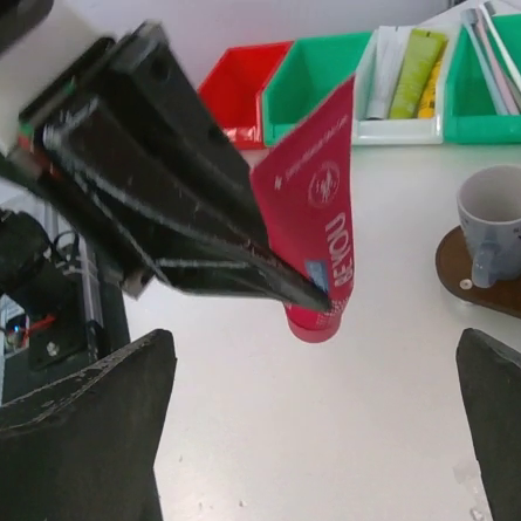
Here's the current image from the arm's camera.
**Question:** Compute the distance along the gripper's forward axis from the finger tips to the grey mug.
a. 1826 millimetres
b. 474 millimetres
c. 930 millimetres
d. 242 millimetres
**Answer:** d

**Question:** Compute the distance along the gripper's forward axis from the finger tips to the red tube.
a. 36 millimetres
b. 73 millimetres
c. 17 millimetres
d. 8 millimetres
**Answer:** a

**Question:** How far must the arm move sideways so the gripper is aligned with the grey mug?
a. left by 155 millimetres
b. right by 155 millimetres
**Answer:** b

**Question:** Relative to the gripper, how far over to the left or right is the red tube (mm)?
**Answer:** Left by 5 millimetres

